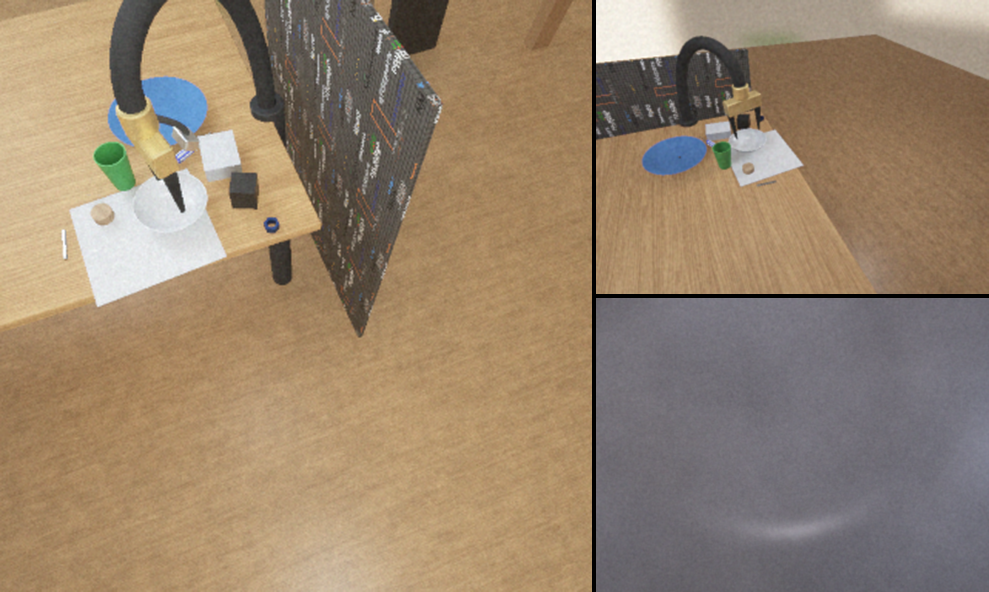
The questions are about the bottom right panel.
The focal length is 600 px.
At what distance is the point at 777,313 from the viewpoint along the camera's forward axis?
0.524 feet

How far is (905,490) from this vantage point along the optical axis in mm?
188

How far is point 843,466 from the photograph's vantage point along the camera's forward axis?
186 millimetres

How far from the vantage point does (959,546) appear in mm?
183

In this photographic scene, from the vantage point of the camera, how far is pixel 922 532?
0.615 feet

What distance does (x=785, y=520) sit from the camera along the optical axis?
0.638ft

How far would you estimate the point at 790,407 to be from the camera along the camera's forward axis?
174 mm

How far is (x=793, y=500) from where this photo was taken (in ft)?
0.63

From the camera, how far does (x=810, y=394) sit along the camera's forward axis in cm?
17.3
